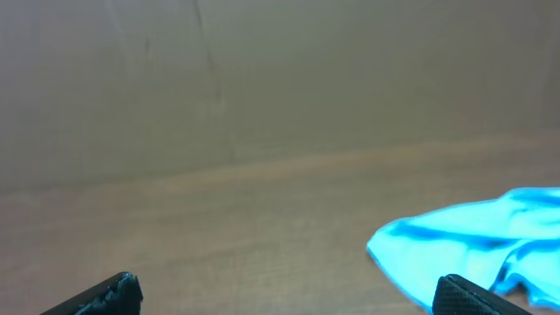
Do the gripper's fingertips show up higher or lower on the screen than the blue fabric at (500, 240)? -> lower
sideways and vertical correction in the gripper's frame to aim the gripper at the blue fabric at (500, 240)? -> 21.9 centimetres right, 12.5 centimetres down
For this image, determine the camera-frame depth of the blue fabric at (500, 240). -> 32.3 centimetres
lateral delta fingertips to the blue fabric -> 21.9 centimetres right
